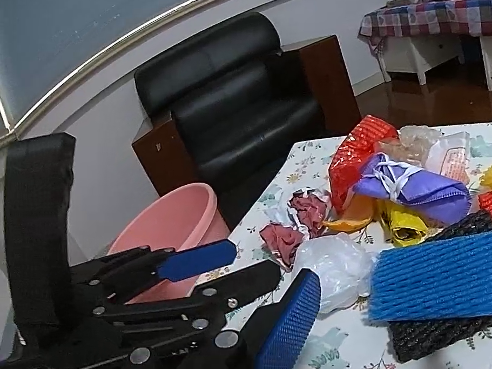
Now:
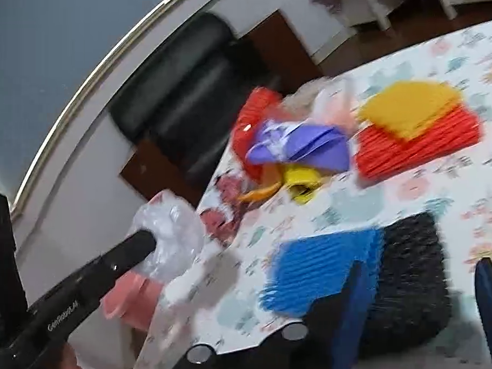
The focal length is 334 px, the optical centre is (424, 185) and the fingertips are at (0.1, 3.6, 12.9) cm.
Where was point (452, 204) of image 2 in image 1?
out of view
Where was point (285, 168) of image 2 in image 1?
[392, 208]
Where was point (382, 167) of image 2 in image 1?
out of view
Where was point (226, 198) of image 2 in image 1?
[305, 219]
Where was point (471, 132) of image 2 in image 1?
out of view
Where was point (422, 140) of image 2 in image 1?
out of view
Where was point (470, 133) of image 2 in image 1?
out of view
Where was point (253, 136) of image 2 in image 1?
[362, 165]
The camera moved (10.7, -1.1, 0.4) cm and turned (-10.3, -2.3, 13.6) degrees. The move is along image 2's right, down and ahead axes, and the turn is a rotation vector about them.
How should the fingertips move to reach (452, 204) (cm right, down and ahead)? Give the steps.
Same point in image 1: out of view, so can't triangulate
Depth: about 20.8 cm
Right of the camera = (x - centre x) * depth / focal length = (452 - 424) * 20.8 / 334 = 1.7 cm
Down from the camera = (y - centre y) * depth / focal length = (204 - 185) * 20.8 / 334 = 1.2 cm
From the fingertips = (right, down, depth) - fingertips = (1.7, 1.2, 20.8) - (0.1, 3.6, 12.9) = (1.6, -2.4, 7.9) cm
Is that point where the fingertips would close? no
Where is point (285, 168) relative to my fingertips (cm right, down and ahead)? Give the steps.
Same point in image 1: (392, 208)
Lens distortion: too large to triangulate
Depth: about 28.6 cm
Right of the camera: about -12.7 cm
Down from the camera: about -1.6 cm
From the fingertips = (right, down, depth) - fingertips = (-12.7, -1.6, 28.6) - (0.1, 3.6, 12.9) = (-12.8, -5.2, 15.7) cm
Is that point where the fingertips would close? no
